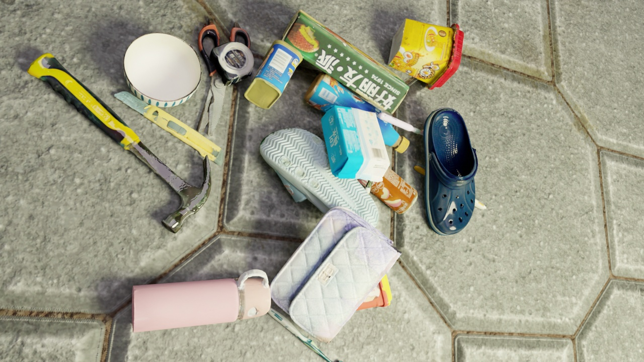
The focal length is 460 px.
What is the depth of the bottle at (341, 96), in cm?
87.6
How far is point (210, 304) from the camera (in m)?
0.653
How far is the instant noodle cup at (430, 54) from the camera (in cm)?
95.3
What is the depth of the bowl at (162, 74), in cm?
74.0
